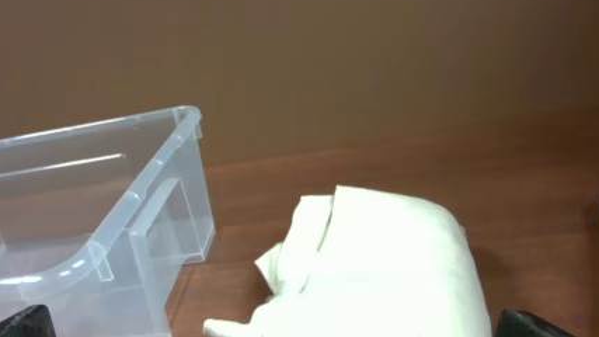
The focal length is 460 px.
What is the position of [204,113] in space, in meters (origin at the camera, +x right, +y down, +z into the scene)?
(-0.129, -0.075, 0.609)

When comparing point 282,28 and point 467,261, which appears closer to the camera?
point 467,261

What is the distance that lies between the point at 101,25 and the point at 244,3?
184 millimetres

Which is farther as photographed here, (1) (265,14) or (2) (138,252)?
(1) (265,14)

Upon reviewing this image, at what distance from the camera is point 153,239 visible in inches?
13.89

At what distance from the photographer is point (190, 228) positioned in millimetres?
424

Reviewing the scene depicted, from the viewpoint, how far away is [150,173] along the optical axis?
33.6cm

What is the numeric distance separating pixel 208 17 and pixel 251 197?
22.4 centimetres

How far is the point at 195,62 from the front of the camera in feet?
1.884

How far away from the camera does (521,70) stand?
1.824ft

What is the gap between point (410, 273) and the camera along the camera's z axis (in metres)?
0.281

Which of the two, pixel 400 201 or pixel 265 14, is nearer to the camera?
pixel 400 201

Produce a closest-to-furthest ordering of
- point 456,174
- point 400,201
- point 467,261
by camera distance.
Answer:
point 467,261, point 400,201, point 456,174

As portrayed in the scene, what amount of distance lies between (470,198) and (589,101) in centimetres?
24.3

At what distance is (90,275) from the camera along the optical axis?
267 millimetres

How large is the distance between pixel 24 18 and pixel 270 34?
12.33 inches

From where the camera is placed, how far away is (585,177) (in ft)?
1.504

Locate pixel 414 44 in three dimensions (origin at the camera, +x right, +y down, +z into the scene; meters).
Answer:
(0.138, -0.150, 0.549)

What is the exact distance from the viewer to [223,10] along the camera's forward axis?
54.1 centimetres

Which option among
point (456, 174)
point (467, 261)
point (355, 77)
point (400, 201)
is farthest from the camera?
point (355, 77)

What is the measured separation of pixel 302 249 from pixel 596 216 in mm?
270

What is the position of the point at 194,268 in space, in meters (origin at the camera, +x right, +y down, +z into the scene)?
(-0.103, 0.098, 0.444)

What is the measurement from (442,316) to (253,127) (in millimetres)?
415
